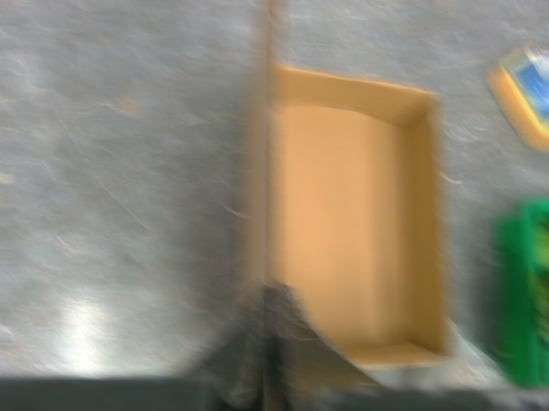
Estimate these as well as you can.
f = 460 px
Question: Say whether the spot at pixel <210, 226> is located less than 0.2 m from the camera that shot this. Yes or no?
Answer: No

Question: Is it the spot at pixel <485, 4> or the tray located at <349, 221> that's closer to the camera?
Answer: The tray located at <349, 221>

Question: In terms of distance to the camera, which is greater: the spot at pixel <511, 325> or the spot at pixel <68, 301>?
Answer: The spot at pixel <511, 325>

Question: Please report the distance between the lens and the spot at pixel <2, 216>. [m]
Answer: Around 0.395 m

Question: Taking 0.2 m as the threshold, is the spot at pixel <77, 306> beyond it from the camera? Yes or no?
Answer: Yes

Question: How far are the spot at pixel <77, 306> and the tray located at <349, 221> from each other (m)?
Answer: Around 0.272 m

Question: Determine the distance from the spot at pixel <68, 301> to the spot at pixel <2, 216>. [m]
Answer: Around 0.092 m

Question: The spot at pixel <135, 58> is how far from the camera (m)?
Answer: Around 0.450 m

